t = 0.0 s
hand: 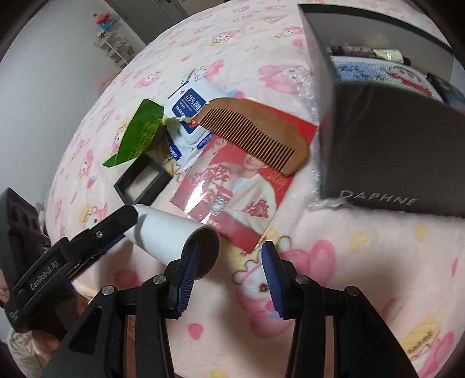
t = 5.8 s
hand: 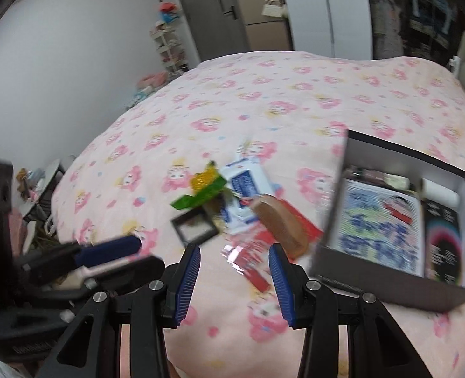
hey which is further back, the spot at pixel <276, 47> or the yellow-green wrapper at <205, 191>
spot at pixel <276, 47>
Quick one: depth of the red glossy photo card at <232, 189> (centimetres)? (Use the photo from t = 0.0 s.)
15.6
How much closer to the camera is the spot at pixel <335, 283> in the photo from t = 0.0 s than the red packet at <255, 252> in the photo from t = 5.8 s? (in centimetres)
18.7
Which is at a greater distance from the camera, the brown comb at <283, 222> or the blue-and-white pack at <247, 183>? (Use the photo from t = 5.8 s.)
blue-and-white pack
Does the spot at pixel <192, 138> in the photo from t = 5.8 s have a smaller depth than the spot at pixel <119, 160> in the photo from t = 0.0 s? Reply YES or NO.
NO
